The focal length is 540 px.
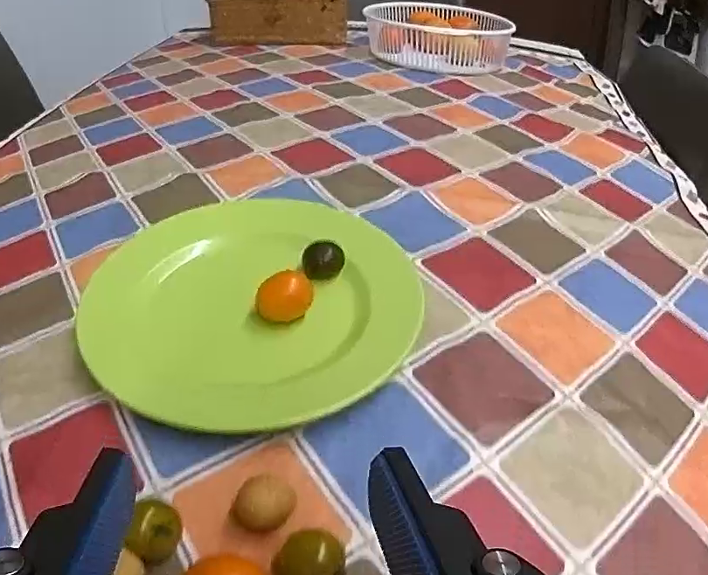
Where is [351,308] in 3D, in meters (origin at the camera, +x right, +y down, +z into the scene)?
(-0.001, 0.013, 0.345)

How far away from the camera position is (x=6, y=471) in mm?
235

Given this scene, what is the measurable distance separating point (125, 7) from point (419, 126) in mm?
1487

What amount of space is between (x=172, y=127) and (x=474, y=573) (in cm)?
61.9

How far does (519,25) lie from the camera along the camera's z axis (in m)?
2.14

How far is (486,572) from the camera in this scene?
3.04 inches

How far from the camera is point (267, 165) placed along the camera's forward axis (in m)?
0.52

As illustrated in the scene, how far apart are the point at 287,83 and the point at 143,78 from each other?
0.25 meters

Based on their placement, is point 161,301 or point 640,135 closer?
point 161,301

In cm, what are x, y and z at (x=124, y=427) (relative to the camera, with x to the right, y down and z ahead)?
(-12.3, 7.7, 26.7)

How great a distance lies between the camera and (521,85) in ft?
2.53

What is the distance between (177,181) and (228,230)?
130 mm

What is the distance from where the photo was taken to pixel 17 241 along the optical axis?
0.41 meters

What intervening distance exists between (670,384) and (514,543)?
0.17 m

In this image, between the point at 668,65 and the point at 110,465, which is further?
the point at 668,65

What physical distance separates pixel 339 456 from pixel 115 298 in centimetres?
18.1

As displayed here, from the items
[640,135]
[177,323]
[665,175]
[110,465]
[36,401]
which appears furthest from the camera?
[640,135]

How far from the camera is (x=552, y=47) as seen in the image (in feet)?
3.38

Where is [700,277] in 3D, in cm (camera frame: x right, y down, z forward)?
(31.2, -1.3, 40.8)

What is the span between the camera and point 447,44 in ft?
2.61

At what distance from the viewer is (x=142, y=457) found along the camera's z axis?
0.834 ft

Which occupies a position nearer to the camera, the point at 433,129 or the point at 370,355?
the point at 370,355

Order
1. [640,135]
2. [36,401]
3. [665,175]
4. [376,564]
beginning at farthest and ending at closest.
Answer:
[640,135] → [665,175] → [36,401] → [376,564]
